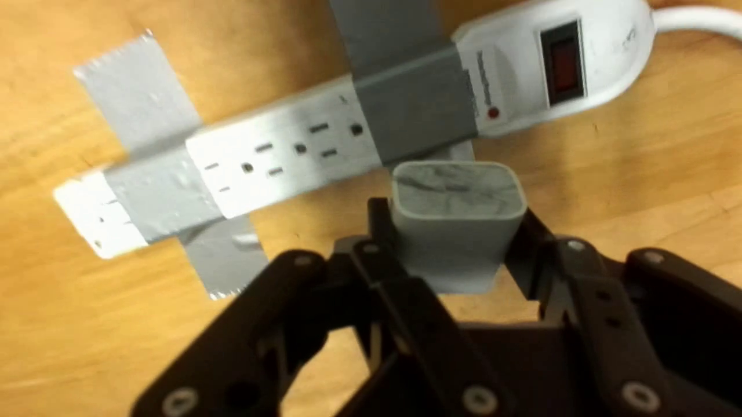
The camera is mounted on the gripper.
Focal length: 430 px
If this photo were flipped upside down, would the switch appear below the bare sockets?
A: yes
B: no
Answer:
A
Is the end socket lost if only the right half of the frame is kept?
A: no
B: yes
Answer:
B
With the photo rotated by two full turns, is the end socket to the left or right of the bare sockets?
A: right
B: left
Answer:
B
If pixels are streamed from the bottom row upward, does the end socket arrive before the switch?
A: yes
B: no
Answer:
A
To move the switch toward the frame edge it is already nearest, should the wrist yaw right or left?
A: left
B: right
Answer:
A
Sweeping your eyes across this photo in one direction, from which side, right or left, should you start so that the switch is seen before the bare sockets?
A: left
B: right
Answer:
B
